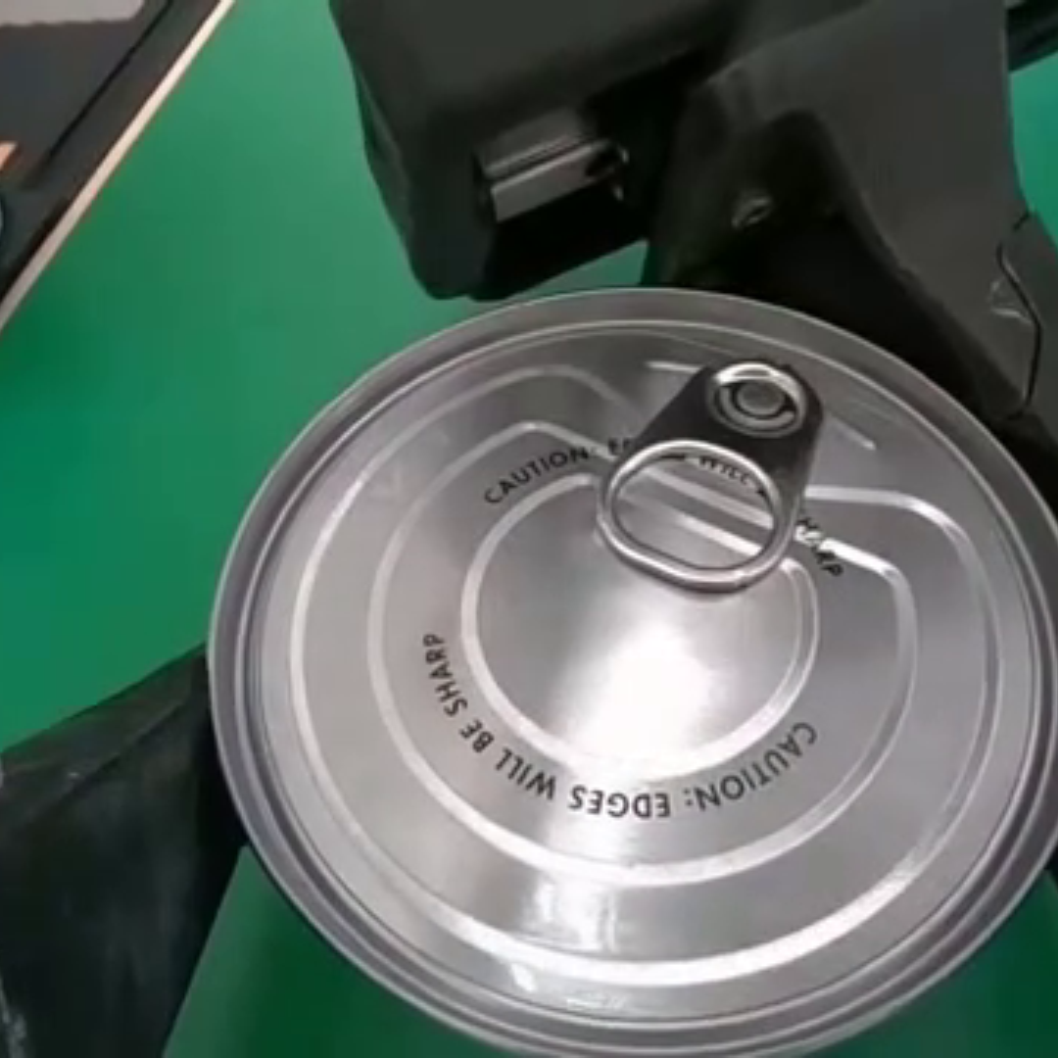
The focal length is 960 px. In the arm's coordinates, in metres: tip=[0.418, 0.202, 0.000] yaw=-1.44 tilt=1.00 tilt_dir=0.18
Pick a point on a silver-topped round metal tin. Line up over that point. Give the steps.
Silver-topped round metal tin: pixel (656, 692)
Where the gripper would land: (657, 693)
Offset right in the picture ≈ -0.001 m
Offset up in the picture ≈ -0.006 m
Picture right, in the arm's axes = (cos(yaw), sin(yaw)) = (cos(-1.44), sin(-1.44)) = (0.130, -0.991)
Picture up, in the arm's axes = (-sin(yaw), cos(yaw)) = (0.991, 0.130)
Move = offset right × picture right + offset up × picture up = -0.001 × (0.130, -0.991) + (-0.006) × (0.991, 0.130) = (-0.006, 0.000) m
New position = tip + move = (0.418, 0.202) + (-0.006, 0.000) = (0.412, 0.202) m
Length of the move = √((-0.006)² + 0.000²) = 0.006 m
Lined up before moving (within 0.02 m)? 0.006 < 0.02, so yes
